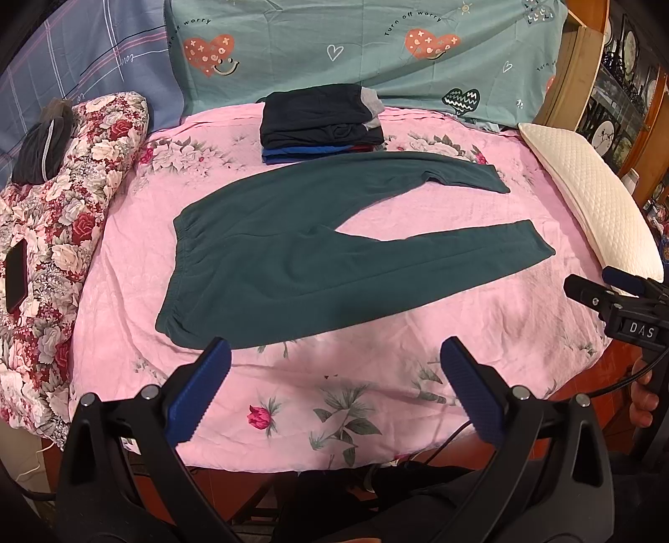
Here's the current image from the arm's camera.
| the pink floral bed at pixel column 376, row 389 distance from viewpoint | 26 cm |
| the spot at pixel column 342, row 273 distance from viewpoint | 35 cm |
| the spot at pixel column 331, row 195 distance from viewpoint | 43 cm |
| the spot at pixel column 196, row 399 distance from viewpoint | 7 cm |
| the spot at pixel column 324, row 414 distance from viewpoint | 24 cm |
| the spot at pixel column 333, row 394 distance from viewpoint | 25 cm |
